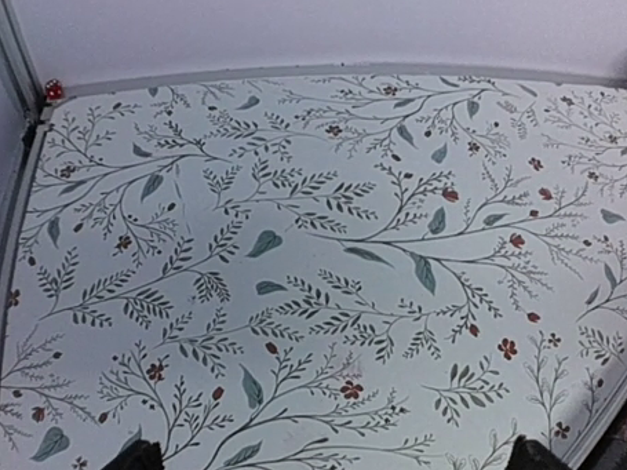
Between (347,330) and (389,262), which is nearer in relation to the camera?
(347,330)

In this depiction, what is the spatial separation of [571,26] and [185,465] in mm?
639

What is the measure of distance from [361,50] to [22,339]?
1.502 feet

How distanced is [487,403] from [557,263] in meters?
0.151

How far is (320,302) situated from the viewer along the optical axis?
13.77 inches

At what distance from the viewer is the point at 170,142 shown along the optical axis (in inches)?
16.81

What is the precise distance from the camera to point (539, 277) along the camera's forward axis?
37.3cm

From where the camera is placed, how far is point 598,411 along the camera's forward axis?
1.008ft

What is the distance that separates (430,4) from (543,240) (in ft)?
0.937

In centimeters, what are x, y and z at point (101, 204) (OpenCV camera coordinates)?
(-18.6, -2.6, 38.3)

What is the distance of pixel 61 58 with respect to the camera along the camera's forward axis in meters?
0.454

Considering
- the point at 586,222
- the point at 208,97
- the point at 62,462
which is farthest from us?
the point at 208,97

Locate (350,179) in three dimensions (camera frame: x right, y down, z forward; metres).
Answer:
(0.033, -0.049, 0.416)

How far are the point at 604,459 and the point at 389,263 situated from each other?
8.84 inches

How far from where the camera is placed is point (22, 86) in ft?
1.474

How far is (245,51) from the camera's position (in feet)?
1.636

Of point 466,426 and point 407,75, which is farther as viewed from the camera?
point 407,75

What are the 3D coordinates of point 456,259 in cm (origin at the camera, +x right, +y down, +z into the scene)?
(11.9, 2.1, 37.8)

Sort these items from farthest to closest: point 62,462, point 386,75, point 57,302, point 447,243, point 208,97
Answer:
point 386,75
point 208,97
point 447,243
point 57,302
point 62,462

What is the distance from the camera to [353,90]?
484 mm

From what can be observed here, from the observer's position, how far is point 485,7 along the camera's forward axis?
0.479 m

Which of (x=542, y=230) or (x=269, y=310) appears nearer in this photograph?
(x=269, y=310)

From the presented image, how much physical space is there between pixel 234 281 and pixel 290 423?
11.5cm
